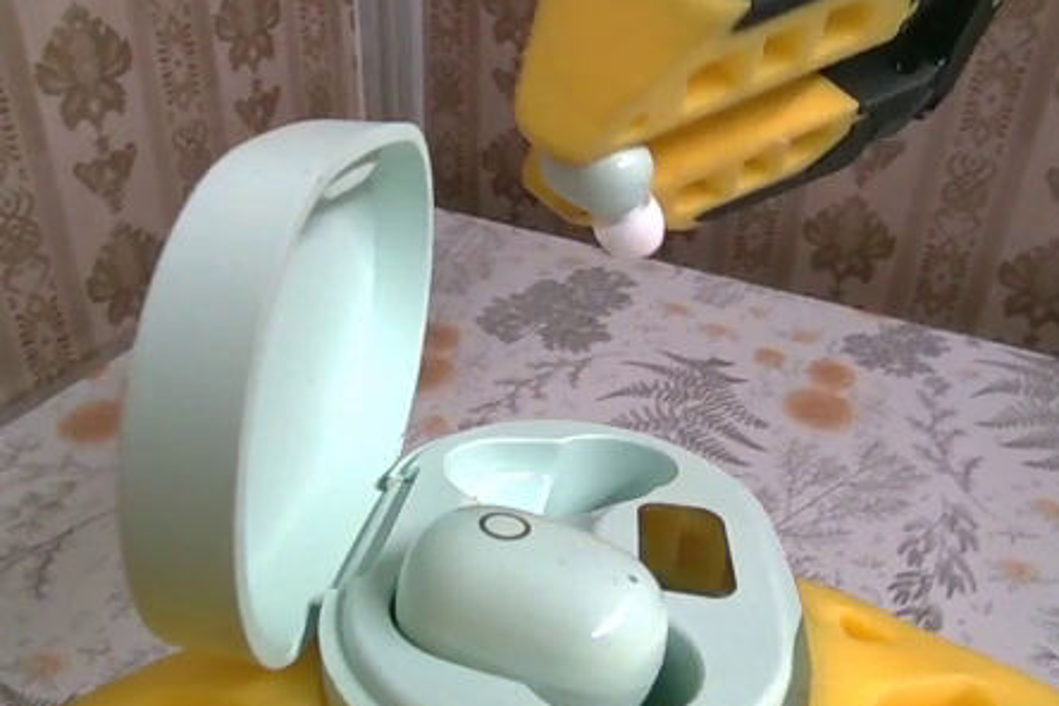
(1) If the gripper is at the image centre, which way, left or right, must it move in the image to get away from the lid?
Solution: right
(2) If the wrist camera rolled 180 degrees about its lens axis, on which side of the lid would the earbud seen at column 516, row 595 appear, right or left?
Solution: left
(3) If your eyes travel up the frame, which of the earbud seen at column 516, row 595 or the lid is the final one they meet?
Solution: the lid
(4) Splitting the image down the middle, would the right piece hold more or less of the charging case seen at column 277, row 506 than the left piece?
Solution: less
